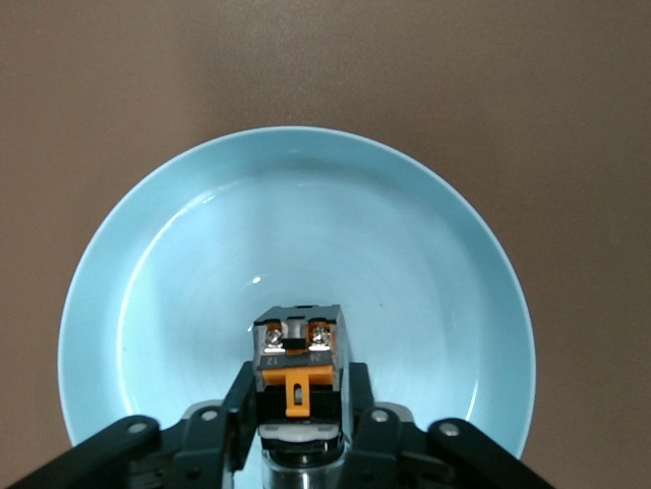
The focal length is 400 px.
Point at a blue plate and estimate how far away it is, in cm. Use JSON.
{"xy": [260, 219], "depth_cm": 16.5}
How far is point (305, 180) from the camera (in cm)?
16.2
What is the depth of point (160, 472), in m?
0.106
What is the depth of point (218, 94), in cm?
17.4
